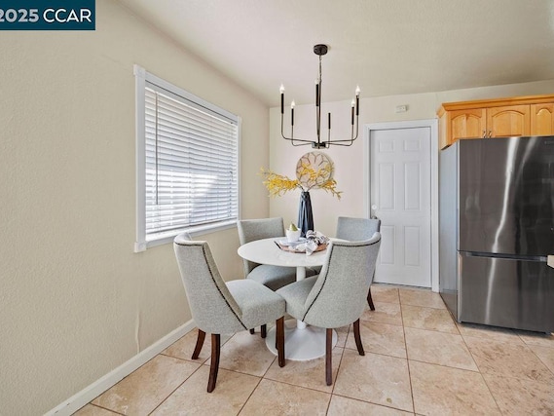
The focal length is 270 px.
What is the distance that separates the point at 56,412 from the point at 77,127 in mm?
1551

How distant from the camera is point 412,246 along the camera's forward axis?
341cm

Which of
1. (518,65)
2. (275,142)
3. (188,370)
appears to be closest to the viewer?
(188,370)

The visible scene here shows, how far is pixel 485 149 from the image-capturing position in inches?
90.2

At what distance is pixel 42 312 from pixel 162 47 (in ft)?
6.37

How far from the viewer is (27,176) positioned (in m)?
1.37

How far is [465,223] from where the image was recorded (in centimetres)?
238

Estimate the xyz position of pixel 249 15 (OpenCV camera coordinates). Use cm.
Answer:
(-18, -132, 185)

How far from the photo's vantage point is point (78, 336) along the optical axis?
5.21 feet

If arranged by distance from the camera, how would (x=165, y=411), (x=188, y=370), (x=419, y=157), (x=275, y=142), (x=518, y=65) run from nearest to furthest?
1. (x=165, y=411)
2. (x=188, y=370)
3. (x=518, y=65)
4. (x=419, y=157)
5. (x=275, y=142)

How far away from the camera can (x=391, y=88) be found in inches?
123

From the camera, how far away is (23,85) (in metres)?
1.36

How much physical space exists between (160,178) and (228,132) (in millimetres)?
1140

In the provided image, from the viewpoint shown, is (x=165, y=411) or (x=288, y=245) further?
(x=288, y=245)

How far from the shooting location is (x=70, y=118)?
1.55 meters

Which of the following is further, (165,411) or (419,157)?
(419,157)

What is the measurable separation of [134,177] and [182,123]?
722 mm

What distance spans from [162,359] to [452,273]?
2699 millimetres

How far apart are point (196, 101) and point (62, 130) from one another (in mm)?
1192

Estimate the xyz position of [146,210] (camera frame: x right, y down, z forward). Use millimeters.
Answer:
(-976, 21, 2057)

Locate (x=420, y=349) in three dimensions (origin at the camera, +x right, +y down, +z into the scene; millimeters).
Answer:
(1126, 1105, 2069)

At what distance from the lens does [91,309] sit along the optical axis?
5.42 ft

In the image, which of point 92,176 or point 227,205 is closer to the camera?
point 92,176
